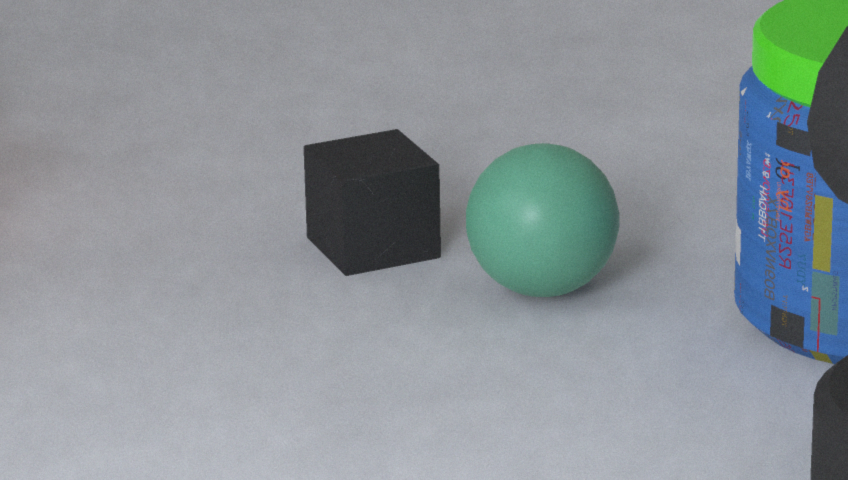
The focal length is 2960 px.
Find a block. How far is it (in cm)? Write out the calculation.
Pixel: (372, 201)
Edges: (362, 135), (384, 268)
Apparent size = √((384 − 362)² + (268 − 135)²) = 135 px
True size ≈ 4.6 cm
Distance = focal length × true size / apparent size = 2960 × 4.6 / 135 = 100.9 cm
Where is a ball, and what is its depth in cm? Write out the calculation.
Pixel: (542, 220)
Edges: (542, 143), (542, 296)
Apparent size = 296 − 143 = 153 px
True size ≈ 4.8 cm
Distance = focal length × true size / apparent size = 2960 × 4.8 / 153 = 92.9 cm
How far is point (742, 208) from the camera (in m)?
0.909
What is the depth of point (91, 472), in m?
0.846
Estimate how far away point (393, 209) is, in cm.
96.4
